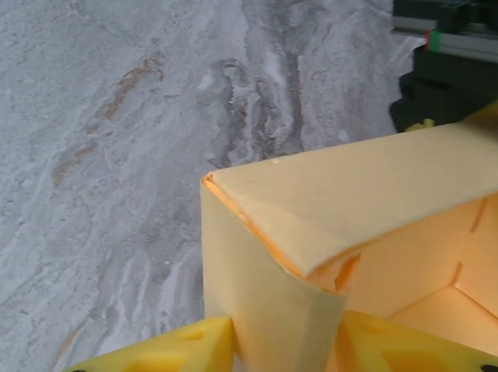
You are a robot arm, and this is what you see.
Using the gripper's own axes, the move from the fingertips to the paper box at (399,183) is 0.026 metres to the right, 0.038 metres up and 0.006 metres forward.
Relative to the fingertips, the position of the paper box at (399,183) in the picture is higher.
